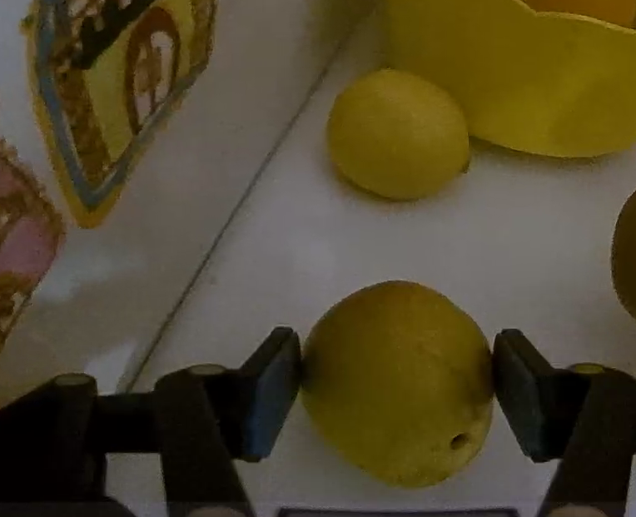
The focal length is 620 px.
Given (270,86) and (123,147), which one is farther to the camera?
(270,86)

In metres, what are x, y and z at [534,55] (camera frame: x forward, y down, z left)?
(0.235, -0.084, -0.089)

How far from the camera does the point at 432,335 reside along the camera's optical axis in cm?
14.3

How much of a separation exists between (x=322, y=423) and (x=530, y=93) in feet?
0.585

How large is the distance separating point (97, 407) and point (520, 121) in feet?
0.773

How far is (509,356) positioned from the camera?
136 mm

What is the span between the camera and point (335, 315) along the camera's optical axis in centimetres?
15.5

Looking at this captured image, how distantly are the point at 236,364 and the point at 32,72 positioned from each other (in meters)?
0.127

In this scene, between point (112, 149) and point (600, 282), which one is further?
point (600, 282)

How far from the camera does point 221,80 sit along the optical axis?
7.58 inches

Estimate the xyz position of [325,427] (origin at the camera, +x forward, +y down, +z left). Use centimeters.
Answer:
(15.4, 4.3, -0.1)

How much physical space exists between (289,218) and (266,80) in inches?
2.29

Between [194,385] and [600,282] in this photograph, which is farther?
[600,282]

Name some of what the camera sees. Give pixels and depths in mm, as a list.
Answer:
- bowl (557,82): 245 mm
- yellow-green round fruit (398,382): 140 mm
- white table (557,216): 274 mm

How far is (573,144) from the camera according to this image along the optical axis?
0.920ft

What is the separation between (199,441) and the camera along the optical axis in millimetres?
87

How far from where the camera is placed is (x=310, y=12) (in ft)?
0.878

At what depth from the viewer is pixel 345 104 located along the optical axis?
0.253m
